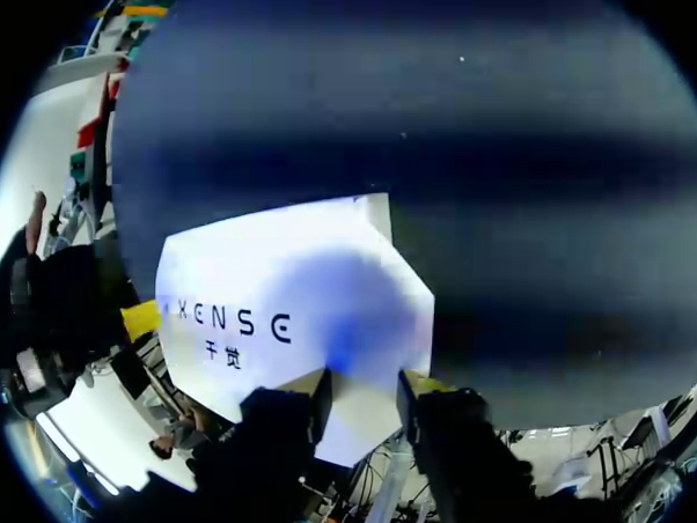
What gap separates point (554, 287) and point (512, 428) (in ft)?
0.492

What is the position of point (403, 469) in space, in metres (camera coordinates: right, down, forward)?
(0.212, 0.833, 0.691)

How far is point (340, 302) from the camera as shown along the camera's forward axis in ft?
0.354

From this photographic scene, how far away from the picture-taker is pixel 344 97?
0.411ft

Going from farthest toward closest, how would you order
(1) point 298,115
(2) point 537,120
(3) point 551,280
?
1. (1) point 298,115
2. (3) point 551,280
3. (2) point 537,120

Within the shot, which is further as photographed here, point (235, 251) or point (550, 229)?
point (235, 251)

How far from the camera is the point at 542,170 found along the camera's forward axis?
0.093 metres

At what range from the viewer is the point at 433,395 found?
75 mm

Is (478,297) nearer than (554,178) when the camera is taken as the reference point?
No

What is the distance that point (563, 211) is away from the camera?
0.306ft

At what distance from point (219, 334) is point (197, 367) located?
5.2cm

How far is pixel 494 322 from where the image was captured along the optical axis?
13.0cm

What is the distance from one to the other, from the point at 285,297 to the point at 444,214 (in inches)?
3.78

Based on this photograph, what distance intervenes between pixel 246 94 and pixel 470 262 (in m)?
0.208

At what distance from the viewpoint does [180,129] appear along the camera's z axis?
0.646 feet

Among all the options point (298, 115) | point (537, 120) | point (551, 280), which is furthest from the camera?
point (298, 115)

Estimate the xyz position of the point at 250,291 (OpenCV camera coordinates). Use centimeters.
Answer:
(-5.6, 1.6, 13.0)

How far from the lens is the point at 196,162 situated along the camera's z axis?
0.647 ft

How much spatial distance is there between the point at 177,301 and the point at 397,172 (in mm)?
197

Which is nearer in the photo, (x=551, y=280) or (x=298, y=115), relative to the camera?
(x=551, y=280)

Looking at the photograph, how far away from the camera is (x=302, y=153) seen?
149 millimetres

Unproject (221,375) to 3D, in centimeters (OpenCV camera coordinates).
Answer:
(-9.3, 8.0, 14.3)

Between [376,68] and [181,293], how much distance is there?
0.712 ft
